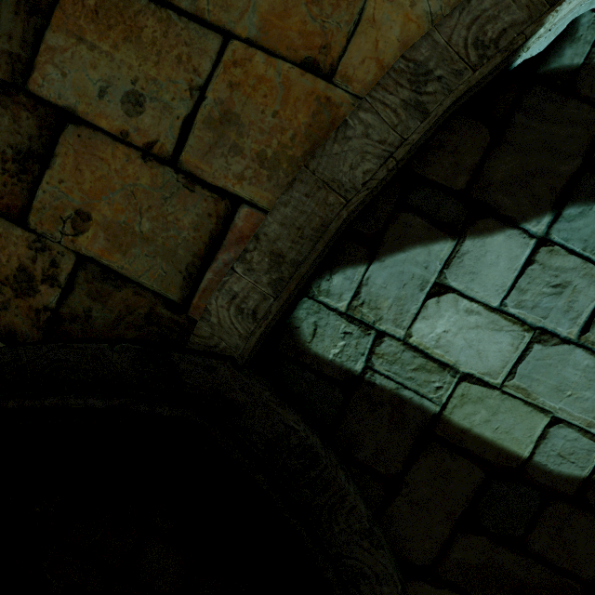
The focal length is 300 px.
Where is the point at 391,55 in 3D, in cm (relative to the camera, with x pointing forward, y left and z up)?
(144, -46, 117)

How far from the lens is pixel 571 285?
1536mm

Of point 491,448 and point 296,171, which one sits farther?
point 491,448

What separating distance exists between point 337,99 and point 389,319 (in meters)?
1.15

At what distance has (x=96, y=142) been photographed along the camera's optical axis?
1579mm

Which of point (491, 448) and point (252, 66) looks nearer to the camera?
point (252, 66)

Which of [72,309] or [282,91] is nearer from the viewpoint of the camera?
[282,91]

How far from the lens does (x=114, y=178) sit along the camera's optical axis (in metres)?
1.59

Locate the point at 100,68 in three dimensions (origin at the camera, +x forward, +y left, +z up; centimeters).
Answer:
(154, 102, 119)

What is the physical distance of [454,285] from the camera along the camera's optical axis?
158cm

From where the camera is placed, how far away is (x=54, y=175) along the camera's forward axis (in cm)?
161

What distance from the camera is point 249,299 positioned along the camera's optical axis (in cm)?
157

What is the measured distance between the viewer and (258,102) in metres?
1.50

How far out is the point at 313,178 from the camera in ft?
4.91

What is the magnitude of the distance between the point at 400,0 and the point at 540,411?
2199 mm

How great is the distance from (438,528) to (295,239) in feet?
5.98

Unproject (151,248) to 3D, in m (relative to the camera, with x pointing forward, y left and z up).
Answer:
(1.61, 0.79, 0.26)

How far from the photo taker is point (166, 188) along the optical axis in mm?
1573

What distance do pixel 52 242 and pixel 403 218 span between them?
6.29 ft

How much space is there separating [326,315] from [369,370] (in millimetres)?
387

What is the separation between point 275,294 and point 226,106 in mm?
989
